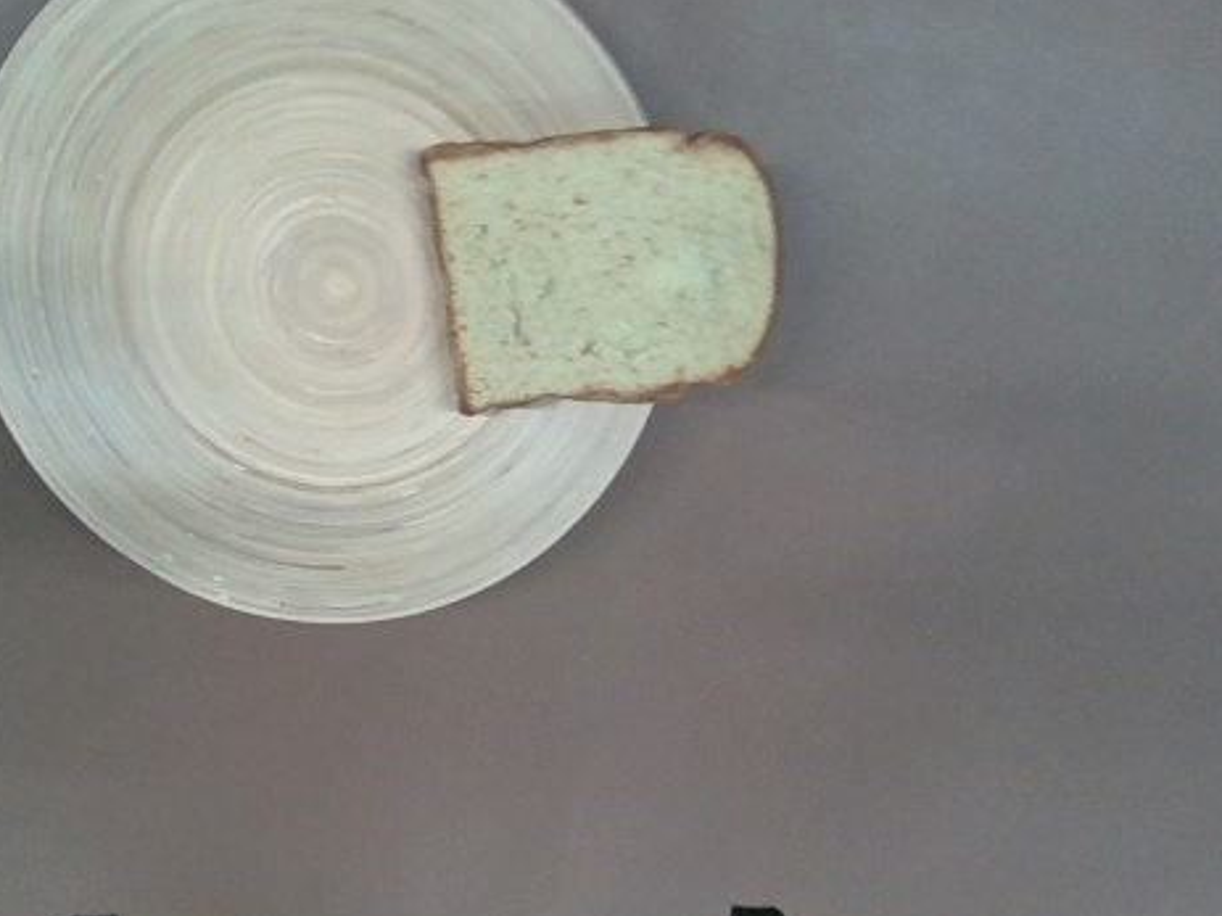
### How wide is the bread at pixel 608,257 from the gripper's point of view, in cm? A rough figure will do.
14 centimeters

### Measure the straight-line distance from the bread at pixel 608,257 to the plate at pixel 204,281. Give it in cm. A rough figure will do.
18 centimeters

### Can you tell how far the bread at pixel 608,257 is from the camera, in cm? A rough figure will do.
42 centimeters

